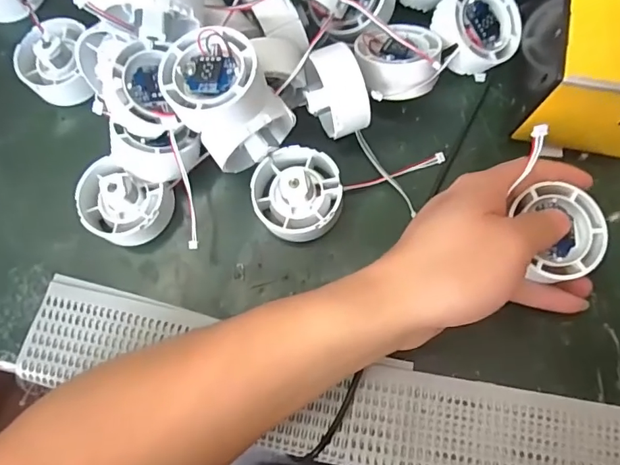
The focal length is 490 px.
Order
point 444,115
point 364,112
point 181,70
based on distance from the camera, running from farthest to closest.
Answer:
point 444,115 → point 364,112 → point 181,70

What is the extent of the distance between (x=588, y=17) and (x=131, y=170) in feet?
0.87

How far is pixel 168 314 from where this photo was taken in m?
0.30

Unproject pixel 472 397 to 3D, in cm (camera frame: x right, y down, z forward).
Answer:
(9.1, 9.3, 27.9)

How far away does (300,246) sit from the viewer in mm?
307

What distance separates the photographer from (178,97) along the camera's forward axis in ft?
0.84

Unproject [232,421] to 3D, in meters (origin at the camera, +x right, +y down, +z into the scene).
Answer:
(-0.036, 0.087, 0.228)

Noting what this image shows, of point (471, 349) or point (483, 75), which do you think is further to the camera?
point (483, 75)

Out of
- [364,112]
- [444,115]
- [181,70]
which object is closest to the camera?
[181,70]

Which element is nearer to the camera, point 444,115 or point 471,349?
point 471,349

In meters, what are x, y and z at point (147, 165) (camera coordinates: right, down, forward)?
(-0.102, -0.042, 0.305)

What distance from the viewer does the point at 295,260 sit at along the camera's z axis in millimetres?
304

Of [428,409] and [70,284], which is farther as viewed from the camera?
[70,284]

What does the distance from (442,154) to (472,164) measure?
2.0 centimetres

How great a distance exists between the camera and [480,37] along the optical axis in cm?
30.5

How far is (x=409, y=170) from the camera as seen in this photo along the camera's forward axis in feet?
1.02

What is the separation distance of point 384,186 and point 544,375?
0.14 metres

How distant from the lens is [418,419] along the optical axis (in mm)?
276

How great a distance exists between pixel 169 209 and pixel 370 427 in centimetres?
17.9

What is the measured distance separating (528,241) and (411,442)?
0.419 ft

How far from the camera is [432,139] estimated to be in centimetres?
31.9

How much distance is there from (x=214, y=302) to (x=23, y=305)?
0.399 ft

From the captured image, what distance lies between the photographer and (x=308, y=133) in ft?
1.06
